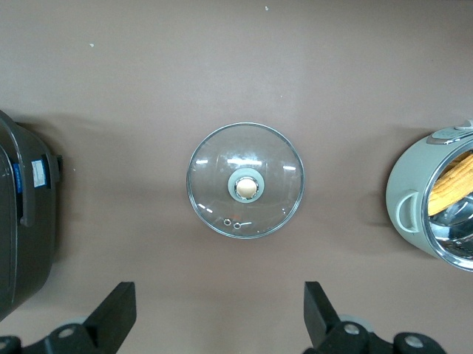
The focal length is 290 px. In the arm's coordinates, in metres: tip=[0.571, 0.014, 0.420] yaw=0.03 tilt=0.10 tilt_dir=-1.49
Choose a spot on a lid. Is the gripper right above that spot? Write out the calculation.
Lid: at (245, 173)
Going straight down, the gripper lands at: (232, 173)
Gap right in the picture ≈ 0.026 m
Gap up in the picture ≈ 0.001 m
Picture right, in the arm's axes = (cos(yaw), sin(yaw)) = (cos(0.03), sin(0.03)) = (1.000, 0.030)
Picture up, in the arm's axes = (-sin(yaw), cos(yaw)) = (-0.030, 1.000)
Move = gap right · picture right + gap up · picture up = 0.026 · (1.000, 0.030) + 0.001 · (-0.030, 1.000) = (0.026, 0.002) m
Goal = tip + move = (0.571, 0.014) + (0.026, 0.002) = (0.597, 0.016) m
Distance to move = √(0.026² + 0.002²) = 0.026 m
Lined up (within 0.02 m)? 0.026 ≥ 0.02, so no
